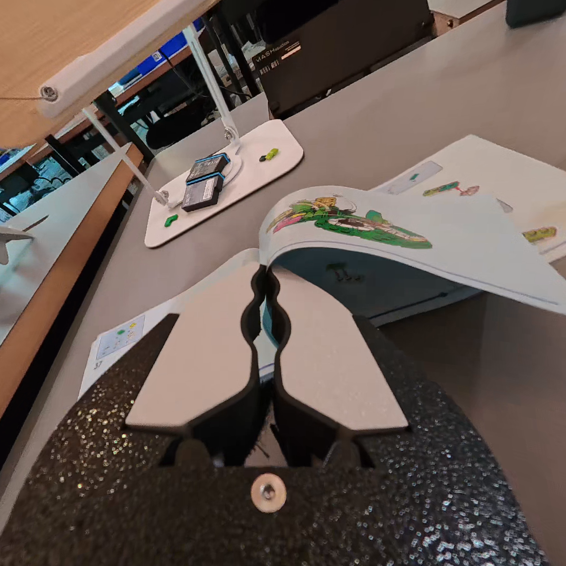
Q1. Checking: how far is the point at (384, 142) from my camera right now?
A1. 28.7 centimetres.

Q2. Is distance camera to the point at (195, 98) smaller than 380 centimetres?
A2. yes

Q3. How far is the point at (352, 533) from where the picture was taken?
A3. Roughly 4.5 centimetres.

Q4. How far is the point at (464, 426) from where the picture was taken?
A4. Somewhere near 6.6 centimetres.

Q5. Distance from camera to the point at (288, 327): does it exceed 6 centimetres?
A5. yes

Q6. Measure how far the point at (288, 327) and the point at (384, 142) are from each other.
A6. approx 26.1 centimetres

